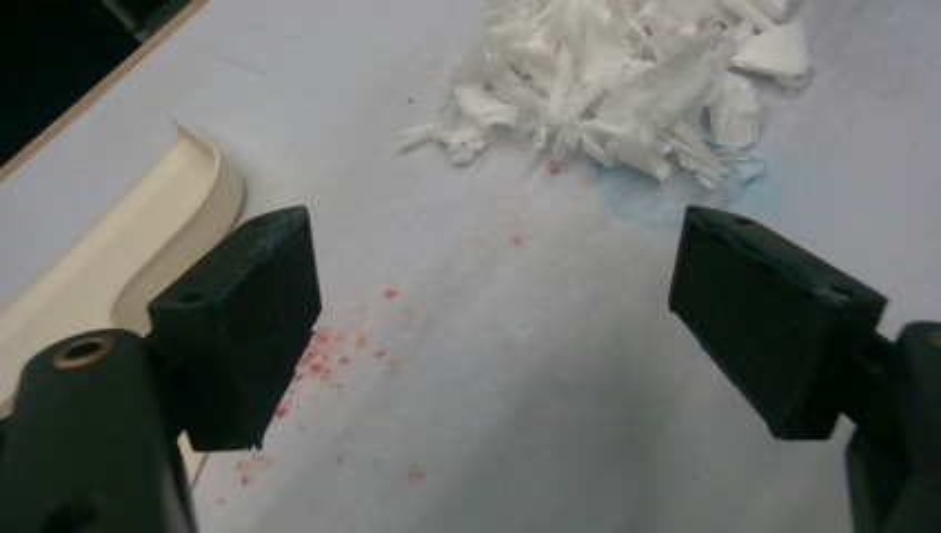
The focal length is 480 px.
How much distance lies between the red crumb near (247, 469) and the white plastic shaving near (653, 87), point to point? 18.0 centimetres
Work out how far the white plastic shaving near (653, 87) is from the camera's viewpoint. 16.2 centimetres
